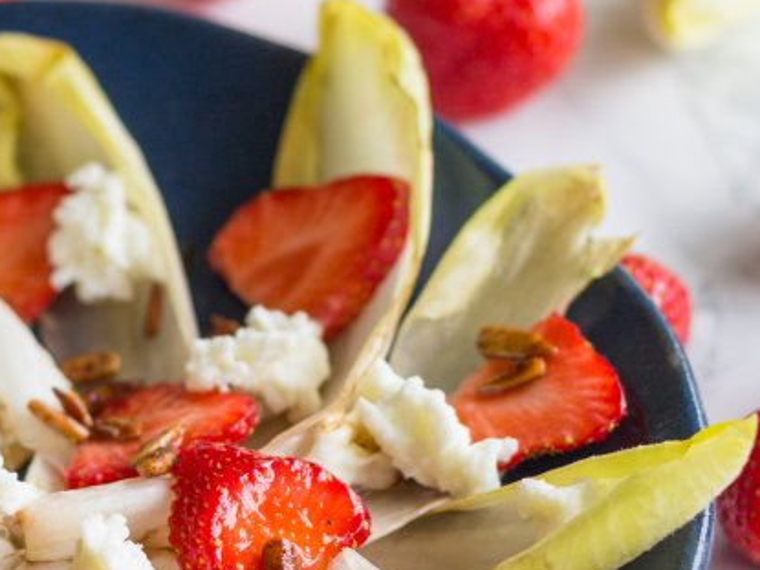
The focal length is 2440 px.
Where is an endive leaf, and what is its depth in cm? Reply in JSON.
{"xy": [365, 138], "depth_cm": 44.7}
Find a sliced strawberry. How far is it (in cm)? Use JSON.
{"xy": [315, 246], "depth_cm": 43.6}
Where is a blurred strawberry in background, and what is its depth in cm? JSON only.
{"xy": [484, 13], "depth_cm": 49.7}
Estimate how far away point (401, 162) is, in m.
0.438
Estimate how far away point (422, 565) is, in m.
0.395
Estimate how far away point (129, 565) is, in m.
0.371
